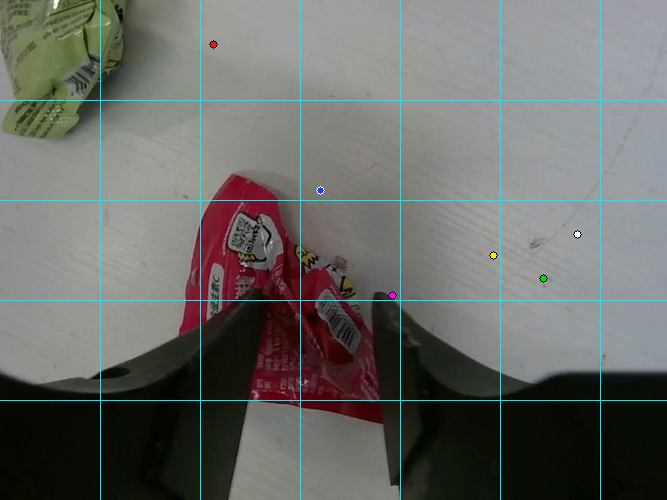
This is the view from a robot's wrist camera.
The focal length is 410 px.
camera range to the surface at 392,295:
16 centimetres.
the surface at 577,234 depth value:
15 centimetres.
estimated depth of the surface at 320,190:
16 centimetres.
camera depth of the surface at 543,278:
15 centimetres.
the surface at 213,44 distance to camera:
16 centimetres.
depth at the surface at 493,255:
15 centimetres.
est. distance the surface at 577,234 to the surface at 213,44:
16 centimetres.
